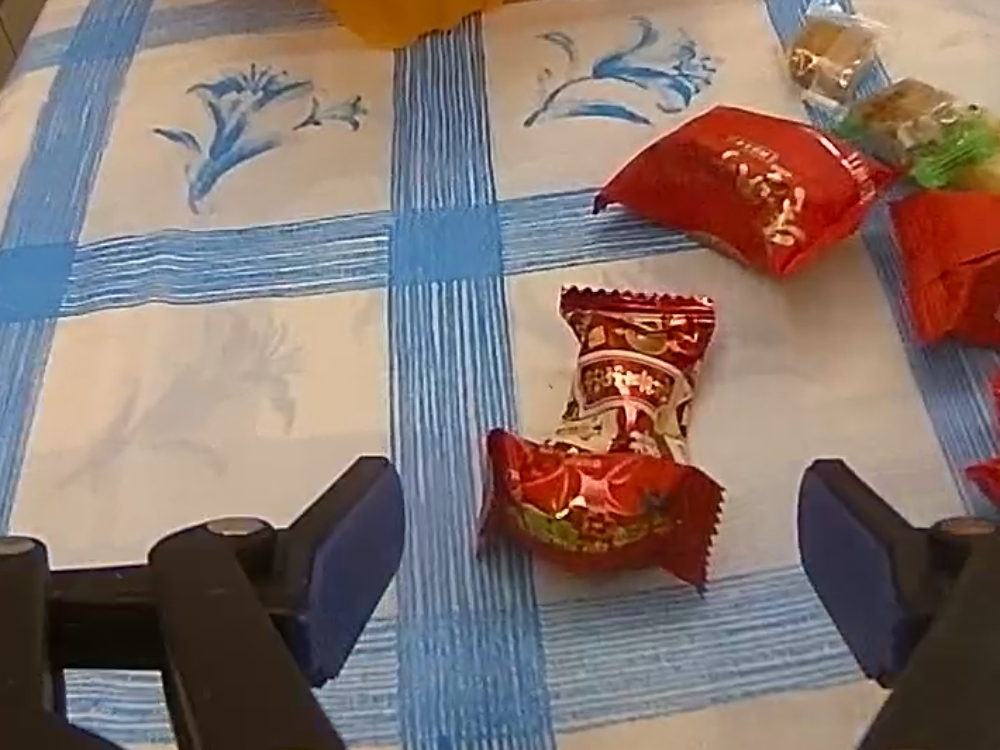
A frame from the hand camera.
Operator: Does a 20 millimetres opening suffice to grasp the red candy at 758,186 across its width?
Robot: no
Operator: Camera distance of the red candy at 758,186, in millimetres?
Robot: I'd estimate 234 millimetres.
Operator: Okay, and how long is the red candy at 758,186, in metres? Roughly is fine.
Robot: 0.05 metres or so.
